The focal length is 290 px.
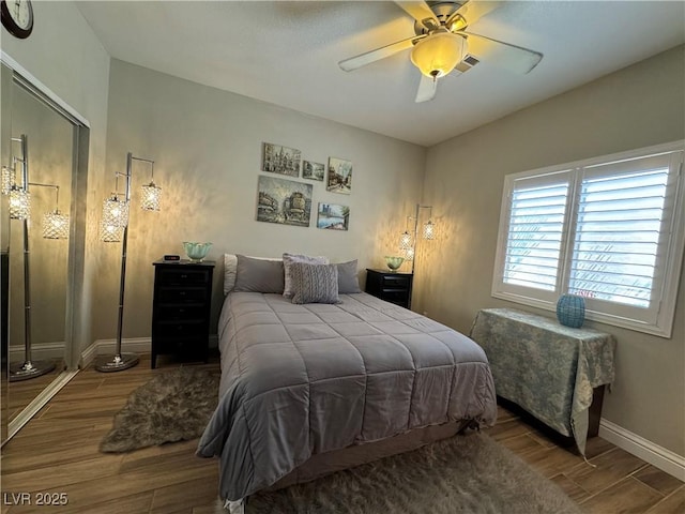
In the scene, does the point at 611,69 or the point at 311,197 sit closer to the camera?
the point at 611,69

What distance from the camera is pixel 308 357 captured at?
1402 mm

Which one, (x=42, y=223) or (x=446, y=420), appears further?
(x=42, y=223)

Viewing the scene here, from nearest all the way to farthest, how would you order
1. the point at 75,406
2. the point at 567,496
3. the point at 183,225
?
1. the point at 567,496
2. the point at 75,406
3. the point at 183,225

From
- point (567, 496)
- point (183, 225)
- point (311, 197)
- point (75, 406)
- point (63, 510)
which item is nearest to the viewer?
point (63, 510)

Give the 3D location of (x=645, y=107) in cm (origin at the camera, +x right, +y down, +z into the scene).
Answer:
(211, -104, 200)

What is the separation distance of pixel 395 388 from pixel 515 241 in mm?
2140

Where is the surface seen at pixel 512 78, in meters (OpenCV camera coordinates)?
(1.39, -1.47, 2.36)

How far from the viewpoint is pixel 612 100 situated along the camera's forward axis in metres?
2.18

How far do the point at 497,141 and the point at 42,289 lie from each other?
4194 mm

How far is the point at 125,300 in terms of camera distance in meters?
2.82

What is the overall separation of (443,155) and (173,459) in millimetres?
4026

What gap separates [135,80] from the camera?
2.68 meters

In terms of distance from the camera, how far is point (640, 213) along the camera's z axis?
1981 millimetres

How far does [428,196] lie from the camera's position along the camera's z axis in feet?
13.2

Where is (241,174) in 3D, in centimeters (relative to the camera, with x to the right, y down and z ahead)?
(-110, -90, 313)

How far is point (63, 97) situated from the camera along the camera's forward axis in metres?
1.93

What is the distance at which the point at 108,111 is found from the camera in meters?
2.62

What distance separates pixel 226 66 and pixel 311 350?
2.56 metres

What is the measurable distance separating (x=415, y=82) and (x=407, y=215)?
1820 millimetres

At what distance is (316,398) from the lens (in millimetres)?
1326

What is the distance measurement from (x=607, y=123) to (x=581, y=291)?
51.5 inches

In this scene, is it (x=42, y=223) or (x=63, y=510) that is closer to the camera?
(x=63, y=510)
